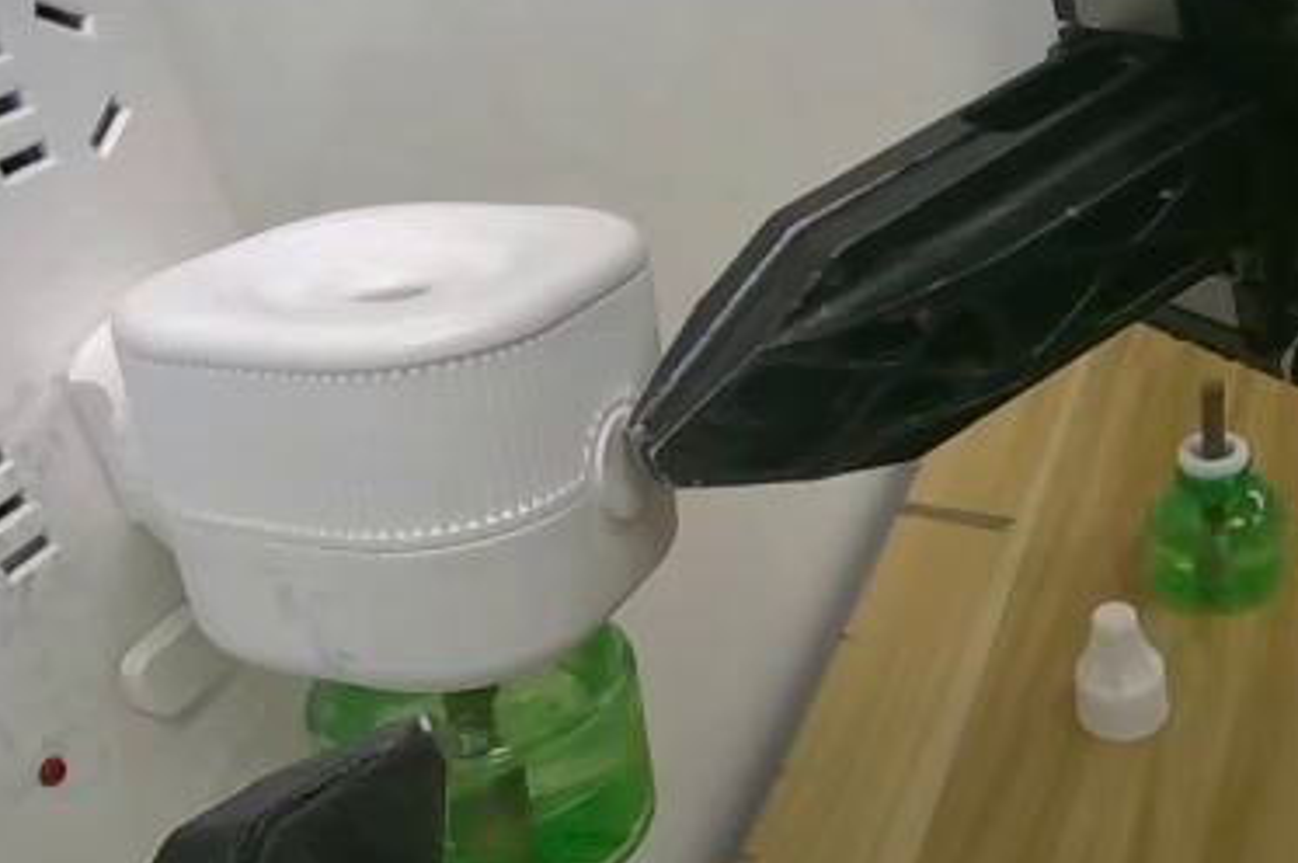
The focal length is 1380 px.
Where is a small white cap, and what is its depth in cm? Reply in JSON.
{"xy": [1118, 676], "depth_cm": 43.4}
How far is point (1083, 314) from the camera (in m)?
0.147
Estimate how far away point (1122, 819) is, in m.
0.414
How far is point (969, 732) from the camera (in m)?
0.445
